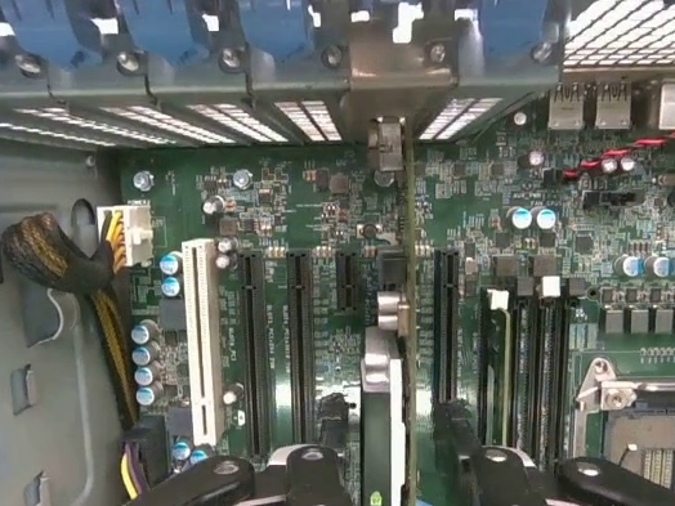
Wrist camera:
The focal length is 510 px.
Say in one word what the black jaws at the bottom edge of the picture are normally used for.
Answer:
gripping
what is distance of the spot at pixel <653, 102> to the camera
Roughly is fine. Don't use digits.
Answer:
Eighteen centimetres.
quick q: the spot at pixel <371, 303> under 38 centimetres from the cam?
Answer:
Yep.
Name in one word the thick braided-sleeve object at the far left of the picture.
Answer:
cable
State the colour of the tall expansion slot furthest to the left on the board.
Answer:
white or cream
